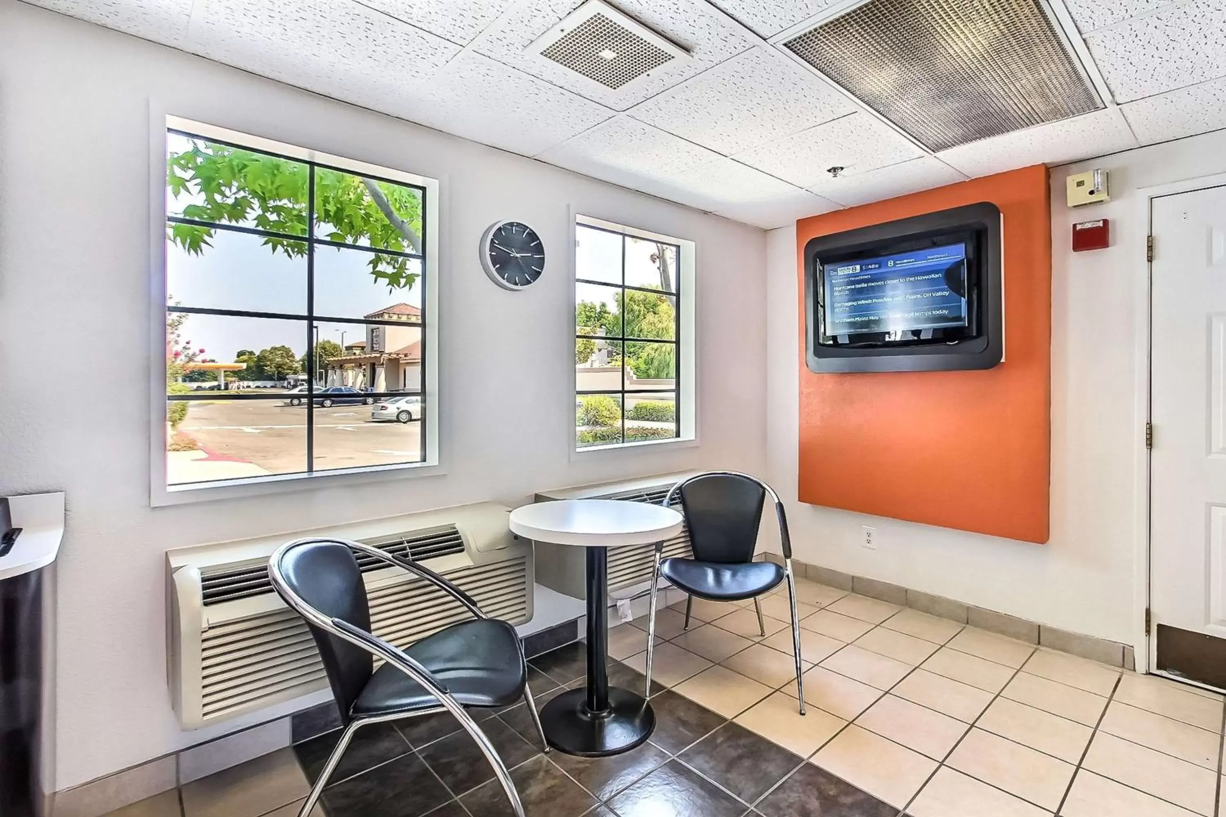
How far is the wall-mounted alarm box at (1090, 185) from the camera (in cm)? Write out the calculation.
Edges: (1066, 187), (1108, 187)
Physical size ≈ 21.0 cm
Apparent size = 1108 - 1066 = 42 px
Focal length ≈ 600 px
Depth = focal length · physical size / apparent size = 600 · 21.0 / 42 = 300.0 cm
